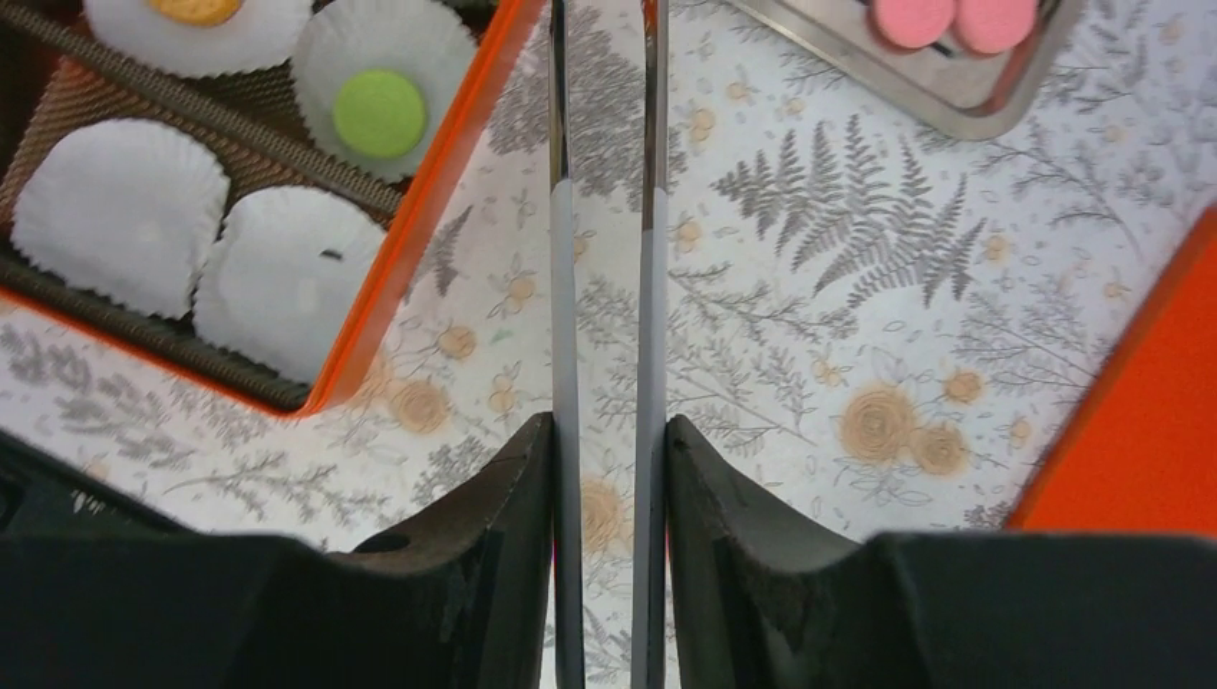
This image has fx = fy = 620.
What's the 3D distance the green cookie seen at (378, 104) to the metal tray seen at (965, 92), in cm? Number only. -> 31.6
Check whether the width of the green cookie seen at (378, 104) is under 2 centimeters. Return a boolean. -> False
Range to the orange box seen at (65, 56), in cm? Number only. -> 29.1
